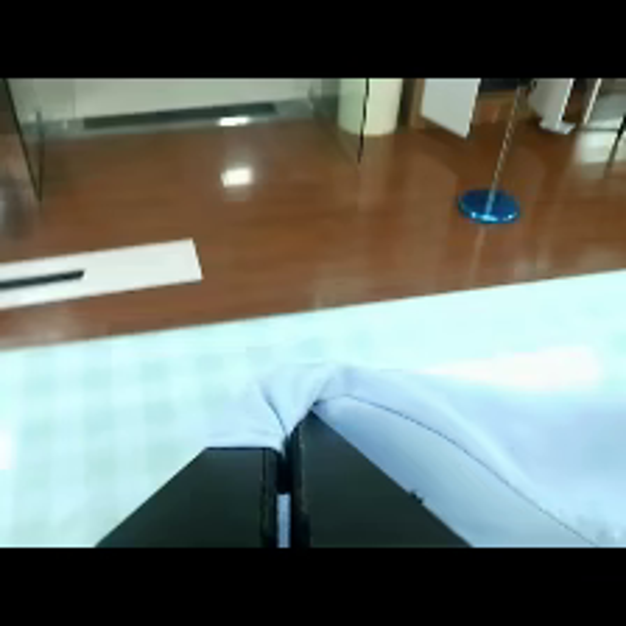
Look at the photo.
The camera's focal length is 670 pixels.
**is point (294,96) closer than 200 centimeters to the camera
A) Yes B) No**
B

**From where this photo was taken, how far away is point (210,99)?
A) 135.5 centimeters B) 28.8 centimeters C) 62.4 centimeters D) 294.2 centimeters**
D

**Range to point (82,487)?
A) 156.2 centimeters B) 80.0 centimeters**
B

**What's the depth of point (219,333) in this frame?
A) 211.6 centimeters B) 100.3 centimeters C) 47.5 centimeters**
B

**I need the actual distance from point (82,487) to point (121,462), not the on-screen one.
A) 5.4 centimeters B) 9.9 centimeters**
A

**What distance is there between point (255,373) and point (219,333)?
A) 19.9 centimeters B) 9.8 centimeters**
B

**what is distance between point (294,96) and point (90,398)
A) 241.5 centimeters B) 129.7 centimeters**
A

**How far off is point (90,398) from whoever took this picture?
A) 244.1 centimeters B) 148.6 centimeters C) 90.4 centimeters**
C

